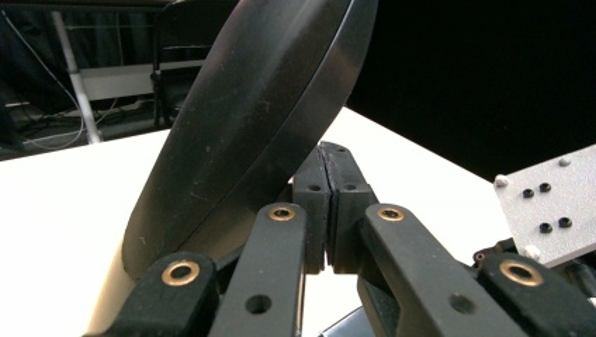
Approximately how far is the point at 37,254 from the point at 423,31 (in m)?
1.105

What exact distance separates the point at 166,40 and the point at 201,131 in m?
1.121

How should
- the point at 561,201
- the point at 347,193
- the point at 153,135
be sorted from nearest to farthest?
the point at 347,193 < the point at 561,201 < the point at 153,135

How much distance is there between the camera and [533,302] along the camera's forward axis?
5.0 centimetres

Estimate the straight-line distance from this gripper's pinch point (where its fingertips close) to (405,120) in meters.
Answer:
1.132

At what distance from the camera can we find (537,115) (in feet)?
2.642

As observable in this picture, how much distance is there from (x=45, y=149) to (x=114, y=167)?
152.9cm

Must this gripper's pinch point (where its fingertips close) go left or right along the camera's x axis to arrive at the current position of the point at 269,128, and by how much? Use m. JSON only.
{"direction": "left", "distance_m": 0.017}

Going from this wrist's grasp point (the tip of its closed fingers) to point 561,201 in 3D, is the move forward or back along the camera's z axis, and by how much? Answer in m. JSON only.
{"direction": "forward", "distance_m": 0.021}

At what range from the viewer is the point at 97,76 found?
146.8 cm

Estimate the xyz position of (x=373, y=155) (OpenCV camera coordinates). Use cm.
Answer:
(11.7, -2.1, 47.6)

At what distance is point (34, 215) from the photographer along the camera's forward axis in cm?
30.8

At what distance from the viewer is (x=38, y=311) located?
0.228 meters

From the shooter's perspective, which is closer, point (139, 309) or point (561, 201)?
point (139, 309)

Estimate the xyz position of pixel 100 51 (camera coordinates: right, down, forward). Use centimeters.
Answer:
(-107.8, -64.2, 165.2)

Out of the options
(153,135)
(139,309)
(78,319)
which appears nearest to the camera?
(139,309)

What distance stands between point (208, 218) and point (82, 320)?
217mm

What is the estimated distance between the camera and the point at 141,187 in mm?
359

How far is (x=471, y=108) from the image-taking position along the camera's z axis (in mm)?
937

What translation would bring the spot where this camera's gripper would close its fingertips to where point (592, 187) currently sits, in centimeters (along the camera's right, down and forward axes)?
(11.5, 0.6, 1.6)

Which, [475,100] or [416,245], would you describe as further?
[475,100]

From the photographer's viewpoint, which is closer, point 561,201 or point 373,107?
point 561,201

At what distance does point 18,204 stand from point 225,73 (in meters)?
0.367

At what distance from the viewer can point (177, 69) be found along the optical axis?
1294 mm

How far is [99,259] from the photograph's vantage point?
0.888ft

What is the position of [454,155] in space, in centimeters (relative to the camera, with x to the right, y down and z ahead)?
(52.9, -4.6, 102.6)

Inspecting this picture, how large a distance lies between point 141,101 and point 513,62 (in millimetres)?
1944
